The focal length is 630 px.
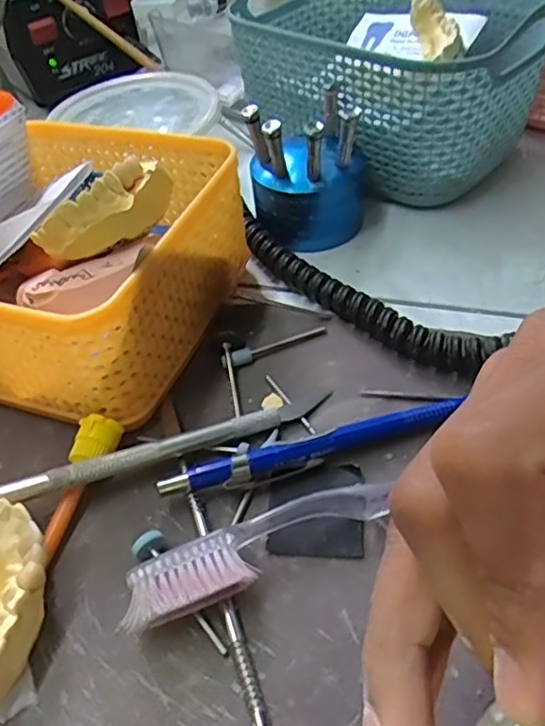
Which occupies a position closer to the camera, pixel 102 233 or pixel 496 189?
pixel 102 233

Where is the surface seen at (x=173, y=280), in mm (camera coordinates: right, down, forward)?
(-39, -33, 246)

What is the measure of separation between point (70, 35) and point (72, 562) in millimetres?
406

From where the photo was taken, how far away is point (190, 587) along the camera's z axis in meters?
0.192

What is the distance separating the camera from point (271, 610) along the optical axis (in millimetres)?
200

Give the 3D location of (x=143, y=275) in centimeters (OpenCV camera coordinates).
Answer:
(-4.6, -3.2, 22.4)

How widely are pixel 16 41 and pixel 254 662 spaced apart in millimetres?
444

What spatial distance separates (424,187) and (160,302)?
0.551ft

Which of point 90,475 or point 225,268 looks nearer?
point 90,475

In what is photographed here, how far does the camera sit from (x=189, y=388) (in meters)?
0.267

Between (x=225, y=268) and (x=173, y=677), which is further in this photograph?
(x=225, y=268)

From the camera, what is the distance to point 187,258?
25.2 cm

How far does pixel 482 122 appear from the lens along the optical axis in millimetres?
310

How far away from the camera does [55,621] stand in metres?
0.203

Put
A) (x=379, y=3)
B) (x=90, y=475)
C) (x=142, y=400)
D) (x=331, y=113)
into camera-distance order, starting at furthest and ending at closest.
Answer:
(x=379, y=3)
(x=331, y=113)
(x=142, y=400)
(x=90, y=475)

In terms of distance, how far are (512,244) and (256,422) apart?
172mm

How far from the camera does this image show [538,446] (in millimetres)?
99

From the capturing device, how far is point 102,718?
0.182m

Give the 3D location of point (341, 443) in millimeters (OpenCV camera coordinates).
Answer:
(25, 29, 231)

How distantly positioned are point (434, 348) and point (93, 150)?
0.651ft

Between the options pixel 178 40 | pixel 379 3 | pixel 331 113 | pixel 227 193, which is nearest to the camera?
pixel 227 193

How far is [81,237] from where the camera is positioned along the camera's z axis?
25.6 centimetres

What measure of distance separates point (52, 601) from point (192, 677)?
5.4 cm
